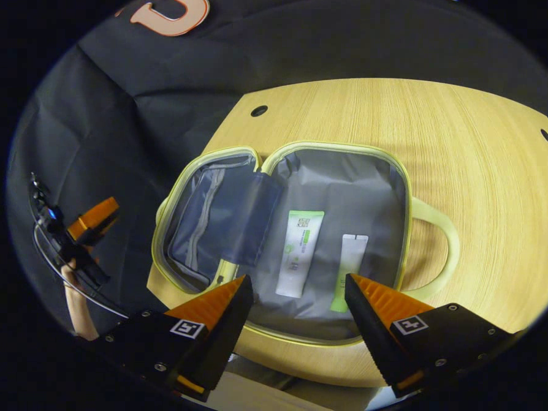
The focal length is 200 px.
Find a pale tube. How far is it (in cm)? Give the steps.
Position in the image: (304, 225)
Opposite edges: (283, 250), (312, 255)
Size in the image = sqrt((312 - 283)**2 + (255 - 250)**2) = 29 px
Actual size ~ 4.4 cm
Distance = focal length * actual size / size in the image = 200 * 4.4 / 29 = 30.3 cm
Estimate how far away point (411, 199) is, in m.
0.204
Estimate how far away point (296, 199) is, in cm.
32.8
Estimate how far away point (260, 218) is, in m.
0.301
